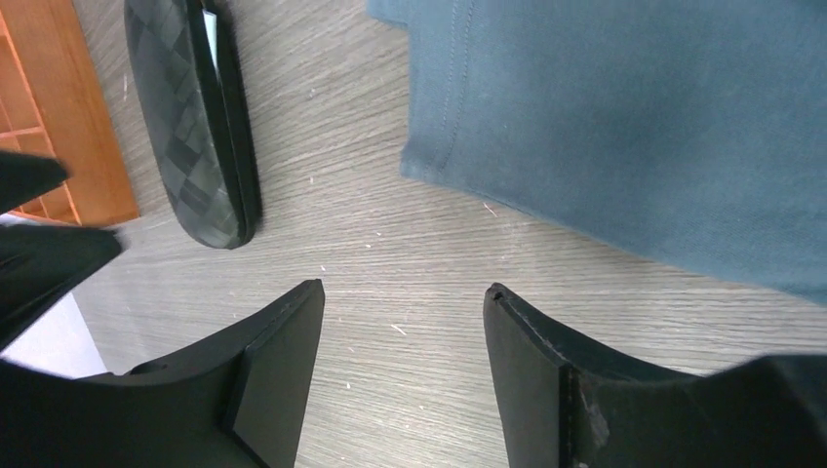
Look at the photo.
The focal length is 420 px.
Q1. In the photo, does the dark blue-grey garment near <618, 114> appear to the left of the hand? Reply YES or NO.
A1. NO

